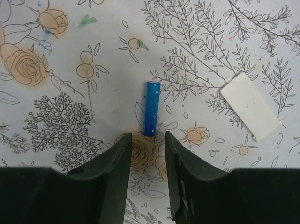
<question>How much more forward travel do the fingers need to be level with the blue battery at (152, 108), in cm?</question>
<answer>Approx. 1.4 cm</answer>
